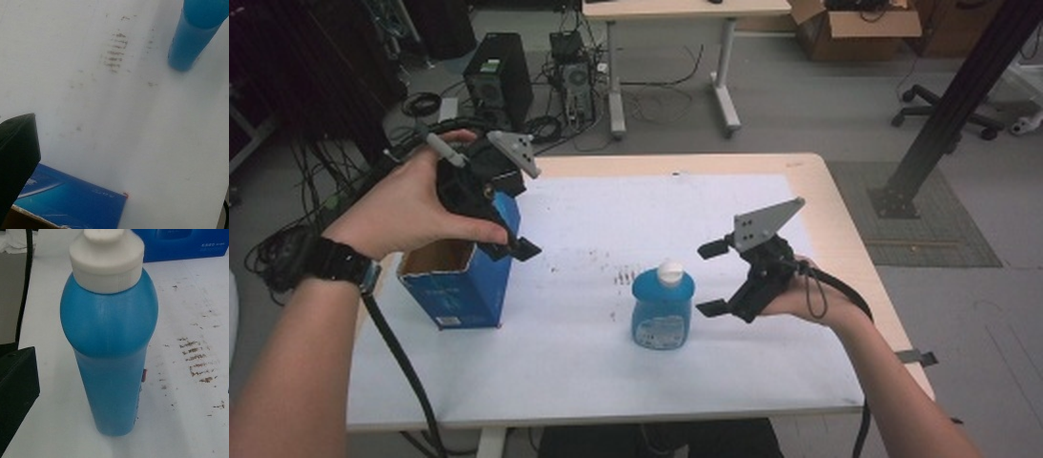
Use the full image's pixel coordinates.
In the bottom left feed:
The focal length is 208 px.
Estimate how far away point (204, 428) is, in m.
0.220
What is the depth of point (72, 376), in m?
0.261
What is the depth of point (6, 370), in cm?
7.1
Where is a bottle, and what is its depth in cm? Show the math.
Position in the image: (113, 347)
Opposite edges: (64, 332), (153, 332)
Span in the image = 153 - 64 = 89 px
Real span ≈ 4.4 cm
Depth = focal length × real span / span in the image = 208 × 4.4 / 89 = 10.3 cm
